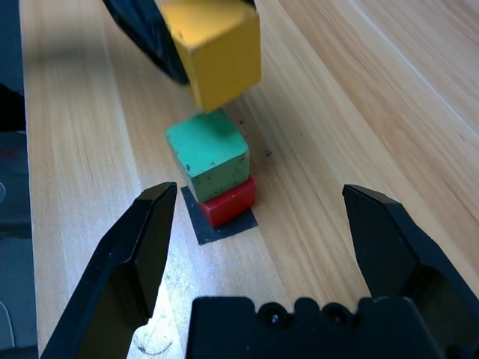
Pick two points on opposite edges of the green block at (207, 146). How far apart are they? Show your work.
Physical span ≈ 5.6 cm
Edges: (193, 116), (229, 189)
Span in the image = √((229 − 193)² + (189 − 116)²) = 81 px
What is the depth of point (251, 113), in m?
0.299
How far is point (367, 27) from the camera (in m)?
0.362
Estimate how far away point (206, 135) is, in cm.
19.0
